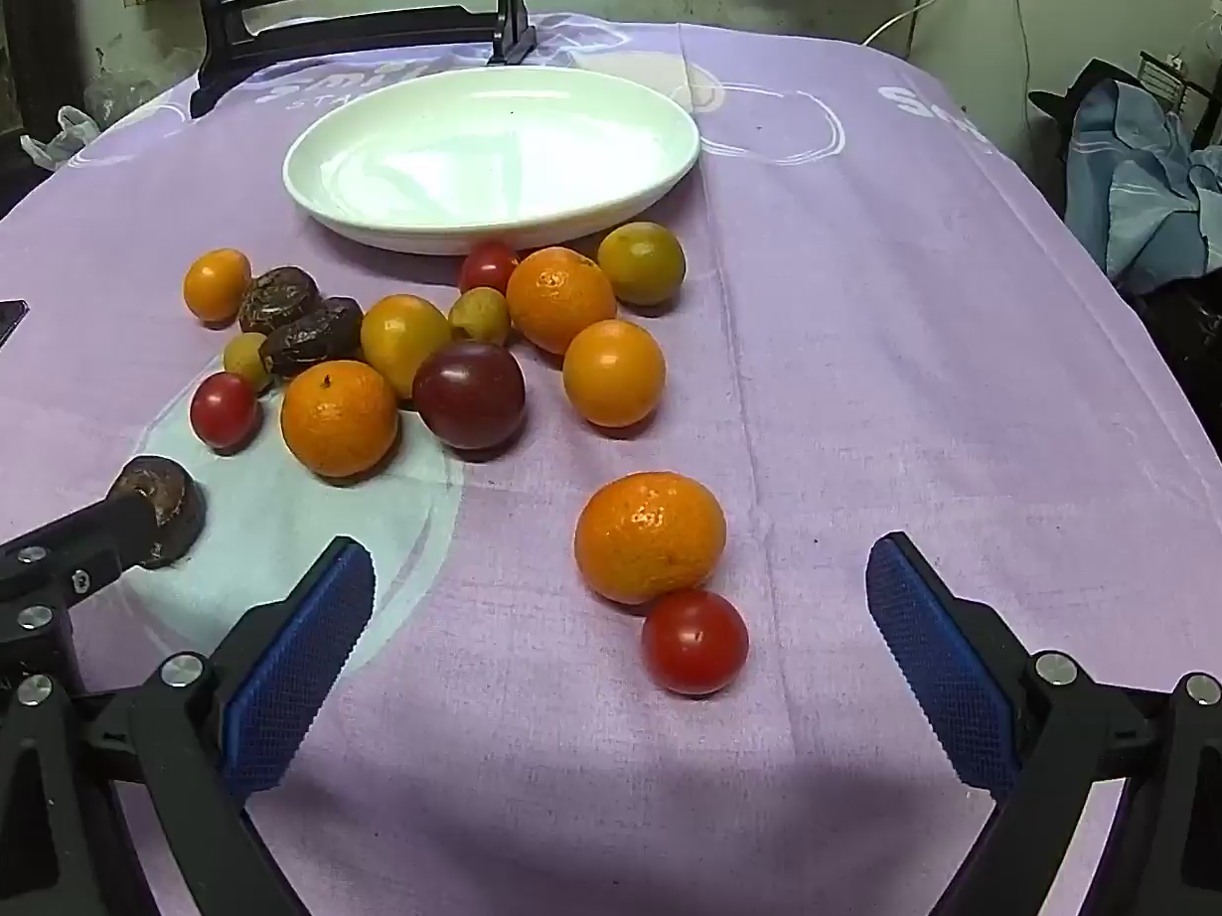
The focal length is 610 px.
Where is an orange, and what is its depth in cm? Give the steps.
Location: (649, 535)
Opposite edges: (576, 559), (721, 511)
Size in pixels = √((721 − 576)² + (559 − 511)²) = 153 px
Actual size ≈ 4.2 cm
Distance from the camera = focal length × actual size ÷ size in pixels = 610 × 4.2 ÷ 153 = 16.7 cm
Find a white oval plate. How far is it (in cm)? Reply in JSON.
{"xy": [445, 164], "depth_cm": 37.4}
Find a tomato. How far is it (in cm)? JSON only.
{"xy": [693, 635], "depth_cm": 14.6}
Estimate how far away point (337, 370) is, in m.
0.20
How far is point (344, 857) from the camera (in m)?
0.11
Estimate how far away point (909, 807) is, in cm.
12.5
